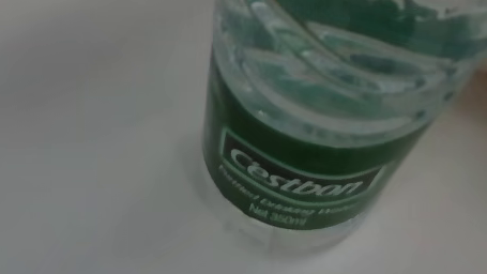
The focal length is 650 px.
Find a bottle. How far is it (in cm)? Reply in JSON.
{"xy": [348, 40], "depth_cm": 12.2}
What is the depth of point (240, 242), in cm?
22.2
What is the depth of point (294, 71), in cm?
13.1
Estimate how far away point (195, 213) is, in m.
0.227
